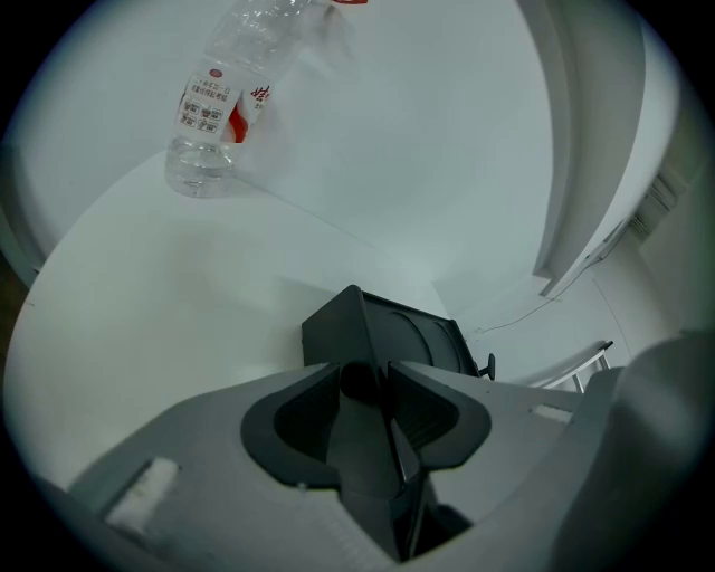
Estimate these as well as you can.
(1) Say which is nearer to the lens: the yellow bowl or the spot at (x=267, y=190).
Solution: Not found.
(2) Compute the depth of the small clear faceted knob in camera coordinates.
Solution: Not in this picture.
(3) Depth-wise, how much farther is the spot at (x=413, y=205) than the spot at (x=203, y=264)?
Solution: 20.2 cm.
